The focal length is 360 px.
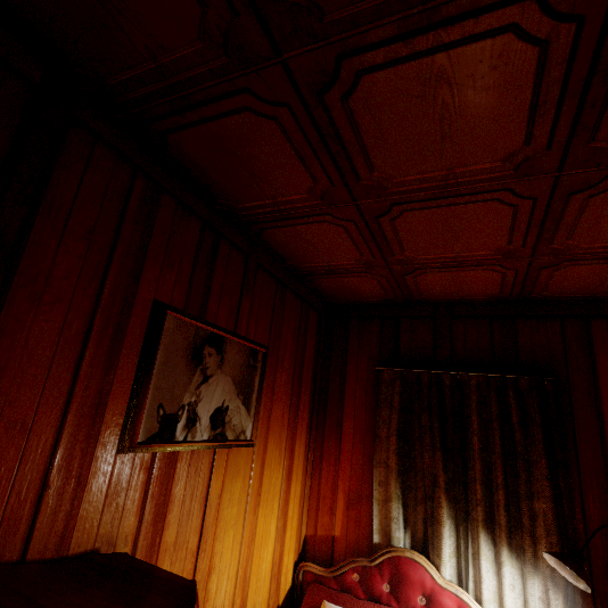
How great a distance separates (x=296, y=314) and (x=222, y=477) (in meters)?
1.33

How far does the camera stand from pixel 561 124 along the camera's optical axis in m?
1.26

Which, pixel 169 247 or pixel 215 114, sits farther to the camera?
pixel 169 247

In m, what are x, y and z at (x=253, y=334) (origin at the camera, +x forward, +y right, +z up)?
(2.36, -0.33, -0.19)

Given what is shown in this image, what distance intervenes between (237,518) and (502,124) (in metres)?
2.36

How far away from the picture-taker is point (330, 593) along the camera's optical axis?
8.57 feet

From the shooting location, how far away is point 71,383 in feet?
4.15

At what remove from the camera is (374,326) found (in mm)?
3357

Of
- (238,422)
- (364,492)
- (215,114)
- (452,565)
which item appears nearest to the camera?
(215,114)

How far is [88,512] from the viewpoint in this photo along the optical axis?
132cm

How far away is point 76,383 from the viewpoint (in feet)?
4.21

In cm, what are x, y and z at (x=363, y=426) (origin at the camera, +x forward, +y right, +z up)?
(313, 50, -103)

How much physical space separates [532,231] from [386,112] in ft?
3.77

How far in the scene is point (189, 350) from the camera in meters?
1.80

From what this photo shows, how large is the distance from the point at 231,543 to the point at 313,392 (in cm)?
138

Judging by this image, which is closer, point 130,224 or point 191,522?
point 130,224

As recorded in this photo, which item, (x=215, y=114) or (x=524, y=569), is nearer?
(x=215, y=114)

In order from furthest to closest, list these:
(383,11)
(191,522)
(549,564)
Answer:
(549,564)
(191,522)
(383,11)

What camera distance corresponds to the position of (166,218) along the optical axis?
66.3 inches

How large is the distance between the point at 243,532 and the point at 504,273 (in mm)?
2332

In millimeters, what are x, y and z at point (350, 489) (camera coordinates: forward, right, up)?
(3025, 368, -1500)

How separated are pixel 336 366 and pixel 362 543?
4.52 feet

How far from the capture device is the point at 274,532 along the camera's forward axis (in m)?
2.59
